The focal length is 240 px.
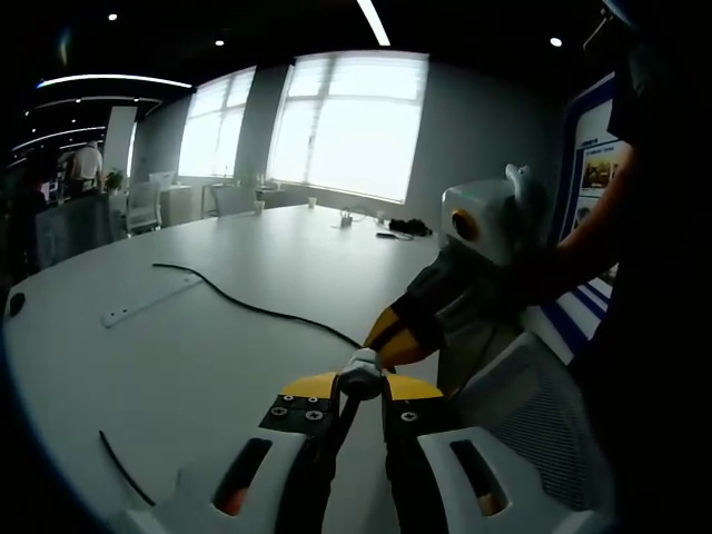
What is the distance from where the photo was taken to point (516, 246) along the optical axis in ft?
0.451

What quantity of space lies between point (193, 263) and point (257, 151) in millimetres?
3052

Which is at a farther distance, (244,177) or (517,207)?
(244,177)

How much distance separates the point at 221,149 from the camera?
10.299 feet

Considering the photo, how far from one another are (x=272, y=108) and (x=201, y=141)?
185.1 centimetres

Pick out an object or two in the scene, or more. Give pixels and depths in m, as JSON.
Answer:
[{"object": "gland", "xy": [362, 371], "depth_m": 0.110}]

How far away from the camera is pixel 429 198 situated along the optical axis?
227.8 centimetres

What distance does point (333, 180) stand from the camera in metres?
2.699

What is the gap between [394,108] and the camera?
86.09 inches

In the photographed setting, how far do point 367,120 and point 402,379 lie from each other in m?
2.853

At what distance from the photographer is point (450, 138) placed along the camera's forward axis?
201.3 centimetres

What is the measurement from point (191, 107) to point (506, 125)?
225.16 inches

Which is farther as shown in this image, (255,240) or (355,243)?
(355,243)

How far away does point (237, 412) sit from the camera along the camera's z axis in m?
0.230

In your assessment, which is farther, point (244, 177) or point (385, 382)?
point (244, 177)

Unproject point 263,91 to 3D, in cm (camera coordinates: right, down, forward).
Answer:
(-147.8, -272.1, 261.6)

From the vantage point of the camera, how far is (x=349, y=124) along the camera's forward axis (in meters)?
2.419

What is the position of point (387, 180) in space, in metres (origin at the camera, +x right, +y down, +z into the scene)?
(0.310, -0.984, 2.471)
